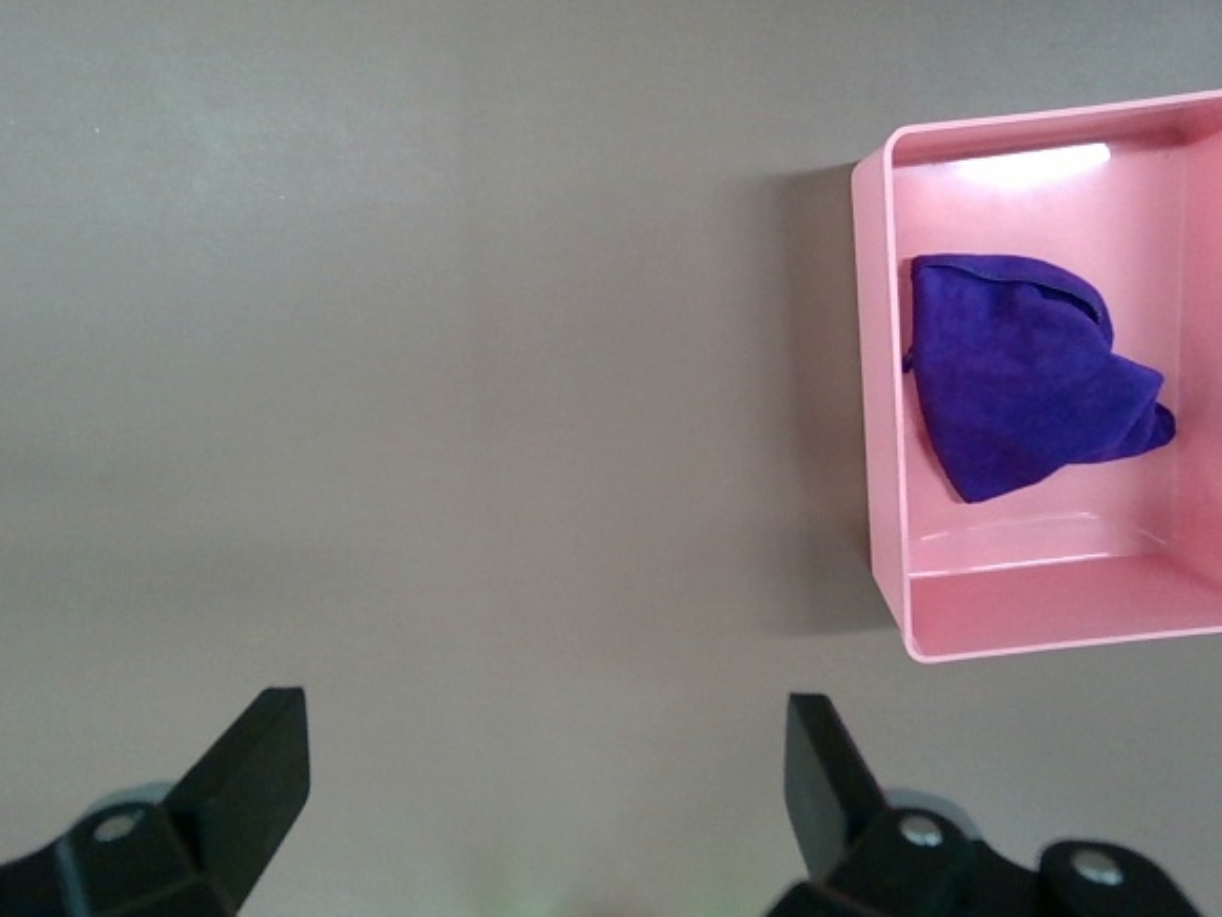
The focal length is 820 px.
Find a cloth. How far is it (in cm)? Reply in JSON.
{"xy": [1027, 374], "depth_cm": 51.8}
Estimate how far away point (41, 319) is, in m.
0.56
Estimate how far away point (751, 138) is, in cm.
53.5
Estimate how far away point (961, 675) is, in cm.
61.4
